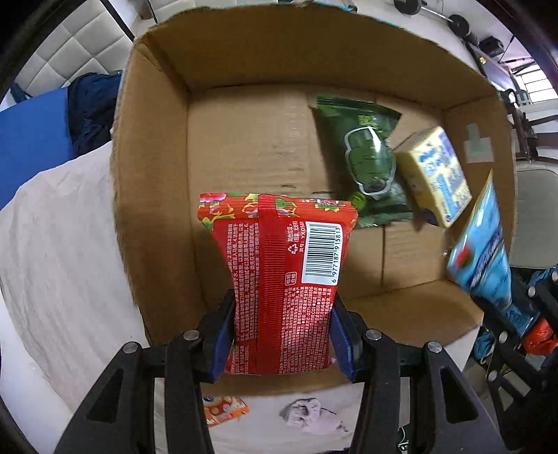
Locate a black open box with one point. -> I don't see the black open box anywhere in the frame.
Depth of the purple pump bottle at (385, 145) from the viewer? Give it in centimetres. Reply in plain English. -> I can't see the purple pump bottle here.
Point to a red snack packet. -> (282, 275)
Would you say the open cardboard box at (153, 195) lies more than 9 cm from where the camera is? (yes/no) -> yes
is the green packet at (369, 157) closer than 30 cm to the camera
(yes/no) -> yes
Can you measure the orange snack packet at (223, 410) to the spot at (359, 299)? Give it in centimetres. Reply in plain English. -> The straight-line distance between the orange snack packet at (223, 410) and the spot at (359, 299) is 24.8 cm.
